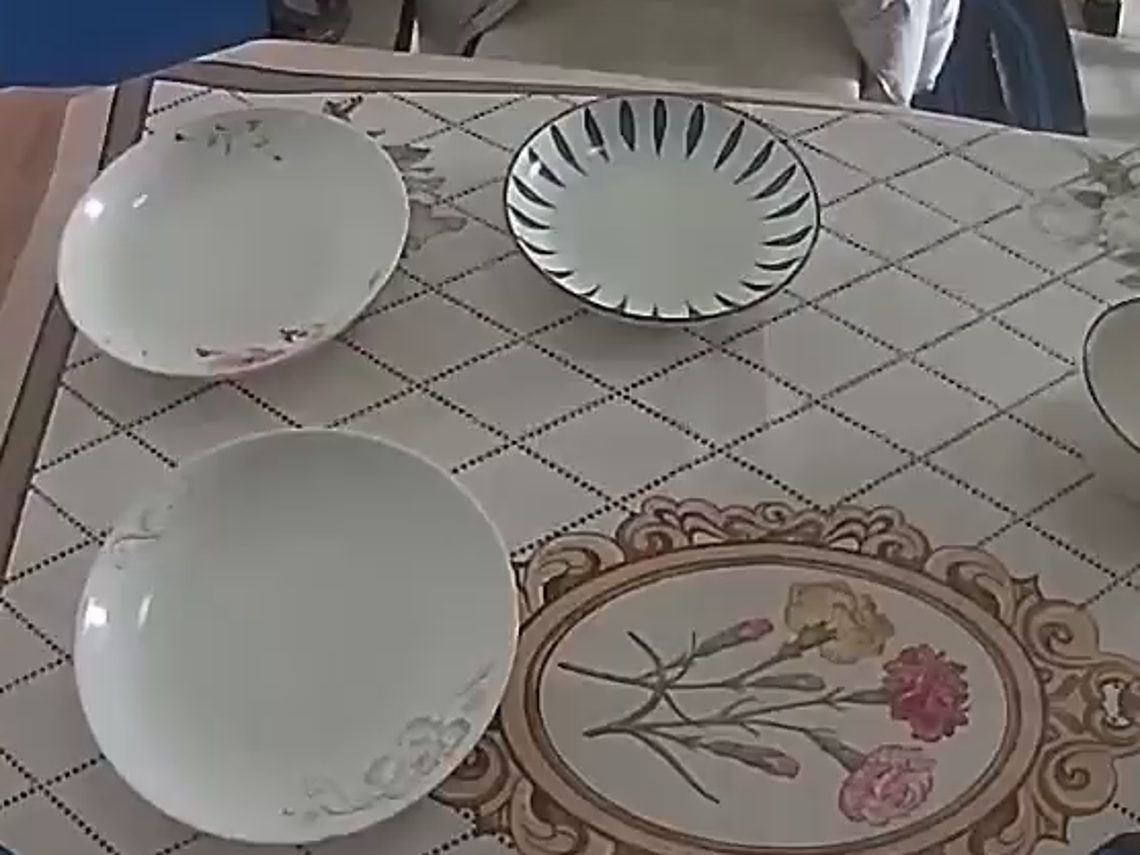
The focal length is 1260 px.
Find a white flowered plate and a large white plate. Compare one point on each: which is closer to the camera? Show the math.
White flowered plate: pixel (638, 201), depth ~ 72.6 cm
Large white plate: pixel (296, 636), depth ~ 58.2 cm
Comparison: 58.2 < 72.6
Closer to the camera: large white plate
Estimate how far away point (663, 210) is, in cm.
72.2
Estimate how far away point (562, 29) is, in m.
1.248
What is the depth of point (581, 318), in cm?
67.9
